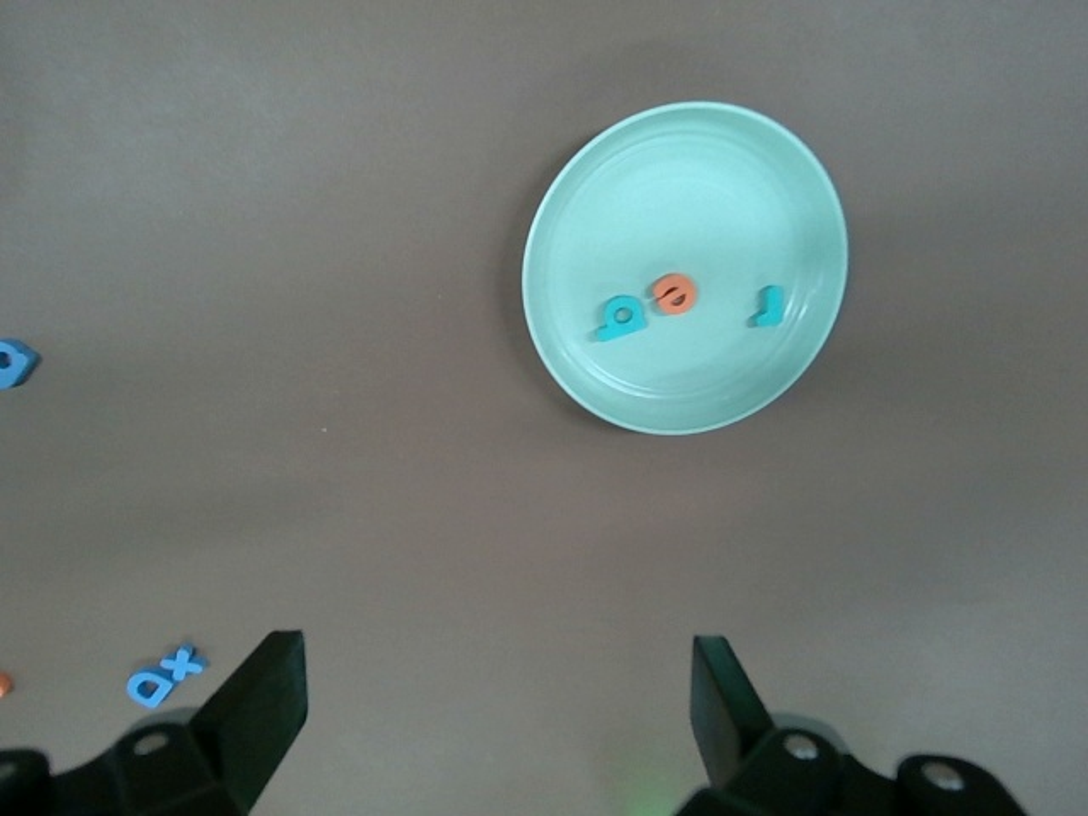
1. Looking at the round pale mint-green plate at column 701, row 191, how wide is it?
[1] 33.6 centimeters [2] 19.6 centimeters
2
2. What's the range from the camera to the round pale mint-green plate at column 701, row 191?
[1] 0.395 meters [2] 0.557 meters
1
